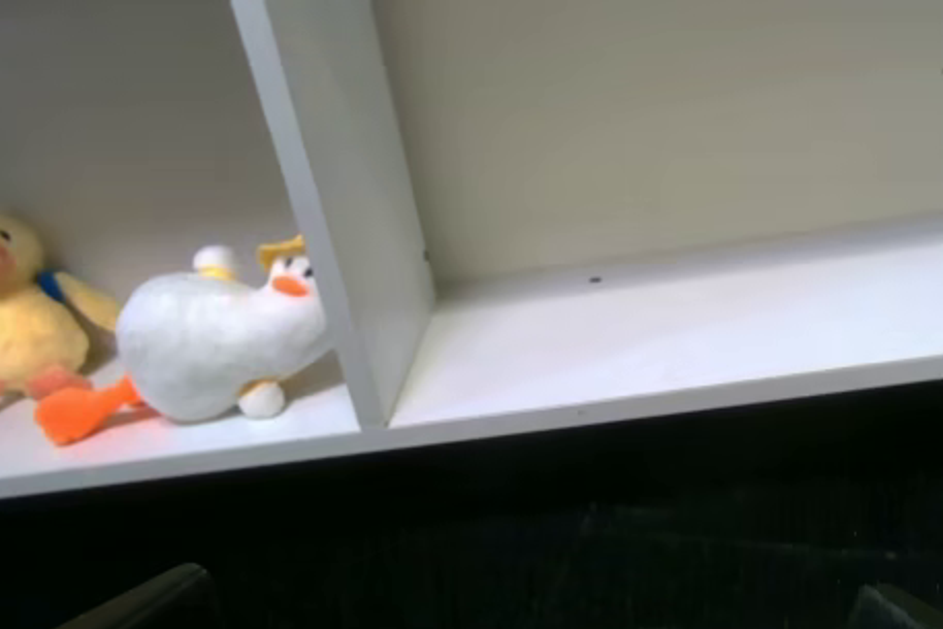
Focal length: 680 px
[request] For the yellow plush duck at [11, 320] to end up at the white plush duck at [221, 337], does it shift right or left?
[reply] right
[request] Would the fingertips stop short of the white plush duck at [221, 337] with the gripper advancing 0.52 m?
[reply] no
